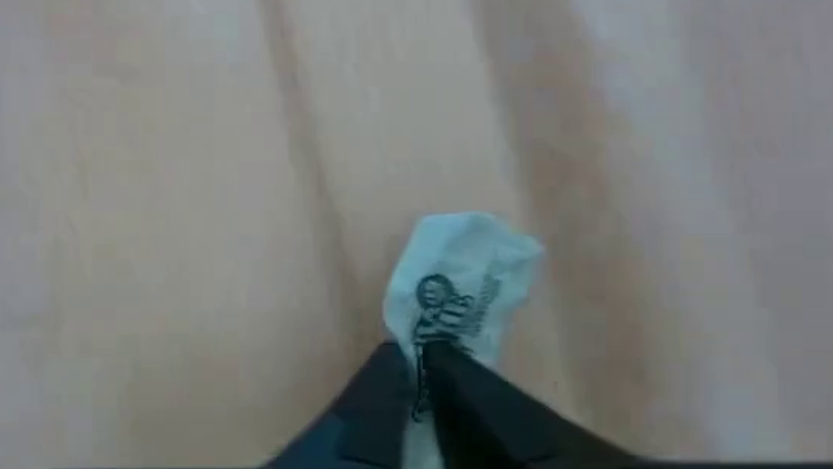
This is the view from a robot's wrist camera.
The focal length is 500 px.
<question>Robot, is the pale green Stevia packet at (461, 288) under 0.8cm from your finger tips? Yes or no?</question>
<answer>no</answer>
